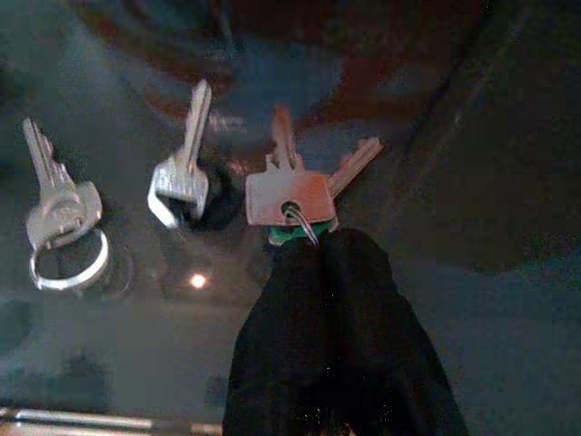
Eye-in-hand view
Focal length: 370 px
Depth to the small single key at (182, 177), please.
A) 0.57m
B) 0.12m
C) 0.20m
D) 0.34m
B
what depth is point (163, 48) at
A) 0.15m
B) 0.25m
A
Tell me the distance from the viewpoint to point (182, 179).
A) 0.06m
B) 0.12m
B
